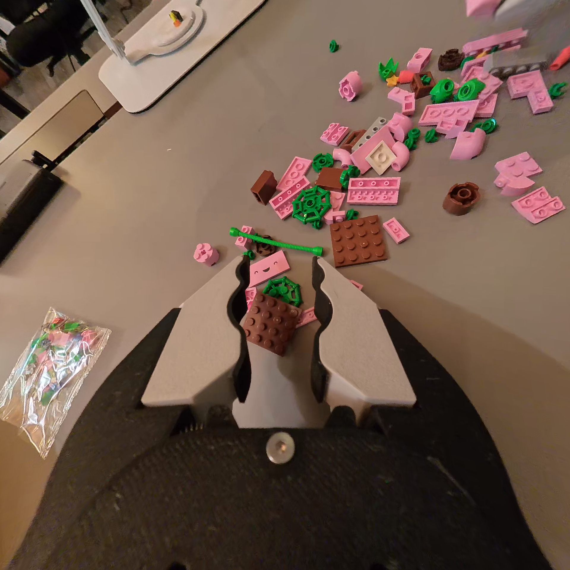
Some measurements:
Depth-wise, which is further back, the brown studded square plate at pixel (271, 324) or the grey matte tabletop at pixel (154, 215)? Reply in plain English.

Of the brown studded square plate at pixel (271, 324) and the grey matte tabletop at pixel (154, 215), the camera is farther from the grey matte tabletop.

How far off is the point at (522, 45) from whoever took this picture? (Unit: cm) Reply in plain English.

In camera coordinates, the point at (522, 45) has a depth of 16.8 centimetres.

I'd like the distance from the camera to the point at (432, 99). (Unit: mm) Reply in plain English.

The point at (432, 99) is at a depth of 173 millimetres.

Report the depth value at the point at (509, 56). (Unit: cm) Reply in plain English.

The camera sees the point at (509, 56) at a depth of 15.4 centimetres.

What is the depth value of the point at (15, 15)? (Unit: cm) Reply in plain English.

The camera sees the point at (15, 15) at a depth of 136.8 centimetres.

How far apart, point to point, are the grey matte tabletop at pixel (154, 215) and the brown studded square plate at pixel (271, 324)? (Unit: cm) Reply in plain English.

In the real scene, the grey matte tabletop at pixel (154, 215) and the brown studded square plate at pixel (271, 324) are separated by 16.2 centimetres, point to point.

